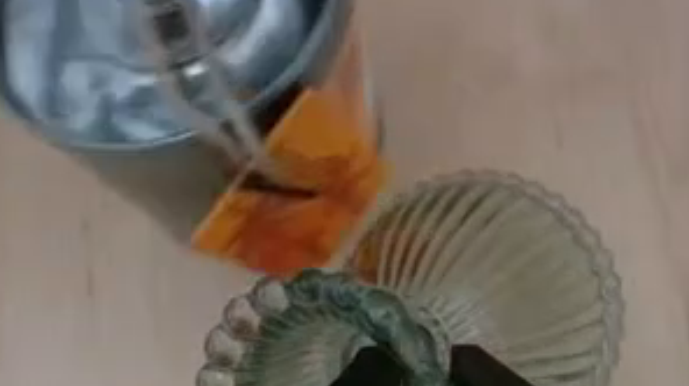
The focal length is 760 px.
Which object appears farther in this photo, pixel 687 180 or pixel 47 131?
pixel 687 180

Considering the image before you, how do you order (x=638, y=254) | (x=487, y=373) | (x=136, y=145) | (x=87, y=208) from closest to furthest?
1. (x=487, y=373)
2. (x=136, y=145)
3. (x=638, y=254)
4. (x=87, y=208)

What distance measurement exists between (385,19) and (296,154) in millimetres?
106

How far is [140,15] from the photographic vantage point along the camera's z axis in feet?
0.463

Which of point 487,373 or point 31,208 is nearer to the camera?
point 487,373

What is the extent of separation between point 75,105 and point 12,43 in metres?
0.019

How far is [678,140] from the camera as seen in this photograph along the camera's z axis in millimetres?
216

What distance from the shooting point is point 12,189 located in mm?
234

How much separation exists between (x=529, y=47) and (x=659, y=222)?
0.064 meters

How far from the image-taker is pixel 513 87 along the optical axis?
0.227 metres

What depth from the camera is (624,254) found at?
0.208 metres

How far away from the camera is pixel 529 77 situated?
0.227 m

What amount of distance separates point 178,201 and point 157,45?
0.118 ft

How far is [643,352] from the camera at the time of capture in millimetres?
199

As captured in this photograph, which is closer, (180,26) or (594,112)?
(180,26)

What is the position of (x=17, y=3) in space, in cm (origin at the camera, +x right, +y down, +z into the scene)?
(-6.3, -3.6, 14.7)

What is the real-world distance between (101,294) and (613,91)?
16.2cm

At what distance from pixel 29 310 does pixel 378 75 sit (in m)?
0.126

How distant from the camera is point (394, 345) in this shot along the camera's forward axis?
10.2 centimetres

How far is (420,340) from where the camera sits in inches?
4.04

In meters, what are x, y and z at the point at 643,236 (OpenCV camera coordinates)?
(0.083, 0.012, 0.209)

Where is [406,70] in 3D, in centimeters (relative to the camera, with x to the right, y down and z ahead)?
(1.9, -3.7, 23.2)

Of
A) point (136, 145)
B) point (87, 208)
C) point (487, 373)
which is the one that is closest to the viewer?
point (487, 373)
